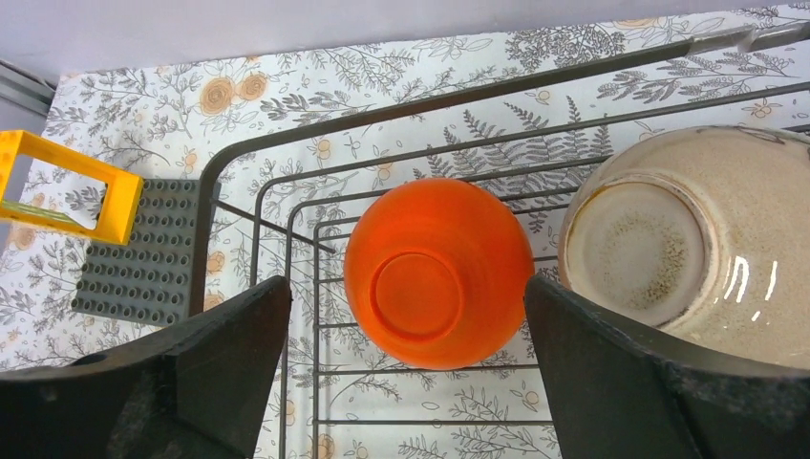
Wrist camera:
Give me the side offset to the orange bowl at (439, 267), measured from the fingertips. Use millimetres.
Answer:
15 millimetres right
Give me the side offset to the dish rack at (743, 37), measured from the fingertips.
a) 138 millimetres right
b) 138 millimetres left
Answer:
a
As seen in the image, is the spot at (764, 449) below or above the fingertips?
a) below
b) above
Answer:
a
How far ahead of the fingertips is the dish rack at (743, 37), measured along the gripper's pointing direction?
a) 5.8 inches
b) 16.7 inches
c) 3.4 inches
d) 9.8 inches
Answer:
c
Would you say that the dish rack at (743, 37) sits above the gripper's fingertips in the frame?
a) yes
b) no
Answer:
a
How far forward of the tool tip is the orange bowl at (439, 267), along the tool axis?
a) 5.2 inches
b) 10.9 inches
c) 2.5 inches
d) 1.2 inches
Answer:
d
